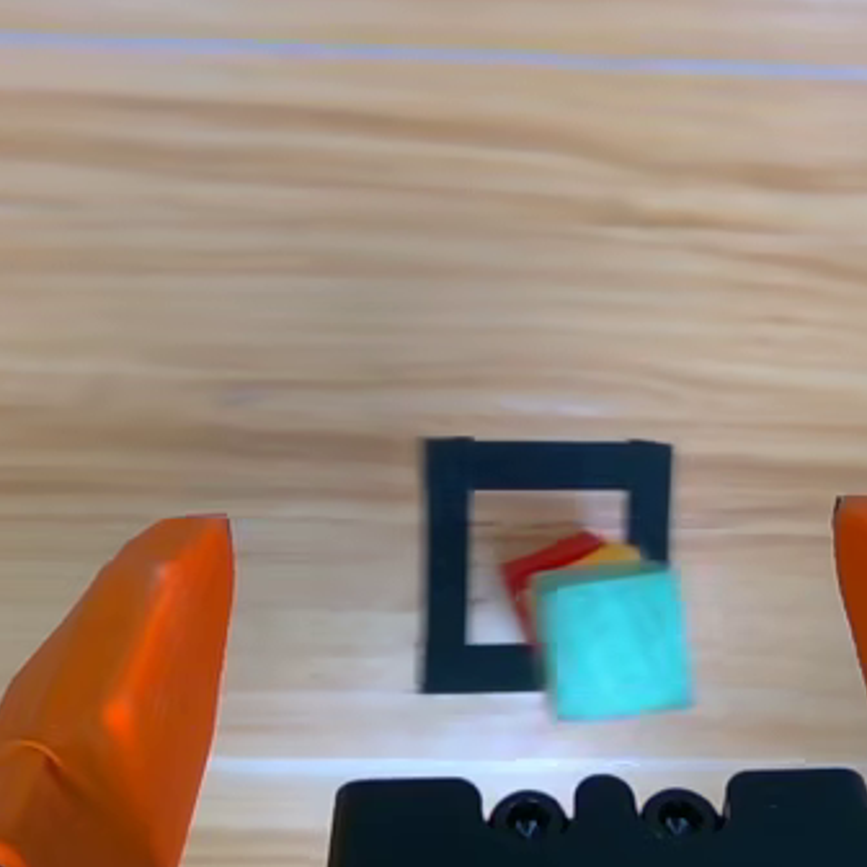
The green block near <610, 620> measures 46 mm across.
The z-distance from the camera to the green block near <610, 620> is 324 mm.
